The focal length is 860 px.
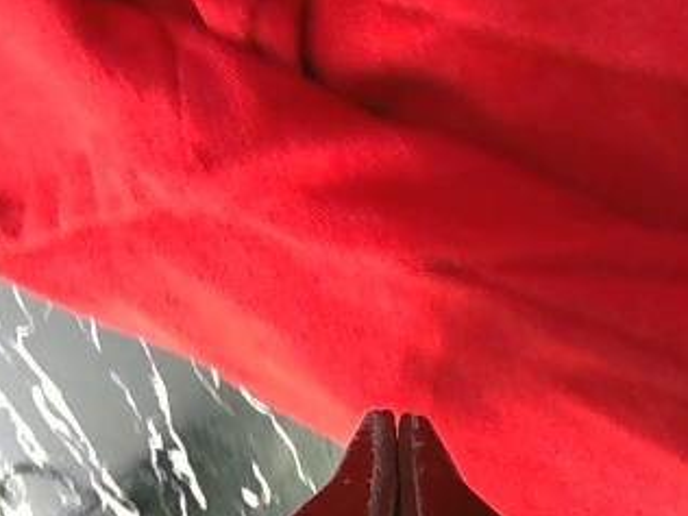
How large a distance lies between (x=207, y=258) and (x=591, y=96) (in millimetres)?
84

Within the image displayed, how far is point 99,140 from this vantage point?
15.9 cm

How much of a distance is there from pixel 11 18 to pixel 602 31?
10.5cm

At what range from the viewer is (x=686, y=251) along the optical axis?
0.359ft

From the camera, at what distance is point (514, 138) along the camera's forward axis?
120mm

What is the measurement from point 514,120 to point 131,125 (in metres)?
0.067

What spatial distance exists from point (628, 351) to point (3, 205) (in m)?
0.145

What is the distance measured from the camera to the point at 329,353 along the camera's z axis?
162 millimetres

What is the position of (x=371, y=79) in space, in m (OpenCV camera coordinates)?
(0.004, -0.027, 0.130)

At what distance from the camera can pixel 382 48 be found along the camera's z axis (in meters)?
0.125

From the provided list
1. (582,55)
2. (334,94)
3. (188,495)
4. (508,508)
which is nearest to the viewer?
(582,55)

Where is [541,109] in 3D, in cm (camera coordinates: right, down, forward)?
(2.7, -2.0, 11.6)

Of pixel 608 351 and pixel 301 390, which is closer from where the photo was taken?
pixel 608 351

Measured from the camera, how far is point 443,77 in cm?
12.2

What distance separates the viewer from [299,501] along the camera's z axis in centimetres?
25.0

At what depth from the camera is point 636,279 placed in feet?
0.370

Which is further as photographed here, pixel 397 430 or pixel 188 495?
pixel 188 495

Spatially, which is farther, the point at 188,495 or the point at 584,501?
the point at 188,495

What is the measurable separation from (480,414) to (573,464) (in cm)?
1.8

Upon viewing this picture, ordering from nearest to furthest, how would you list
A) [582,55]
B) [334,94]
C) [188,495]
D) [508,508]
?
[582,55] < [334,94] < [508,508] < [188,495]

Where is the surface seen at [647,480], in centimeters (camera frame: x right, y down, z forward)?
(4.9, 3.6, 13.2)

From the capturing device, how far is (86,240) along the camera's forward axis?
0.189 m

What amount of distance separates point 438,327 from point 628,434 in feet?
0.114
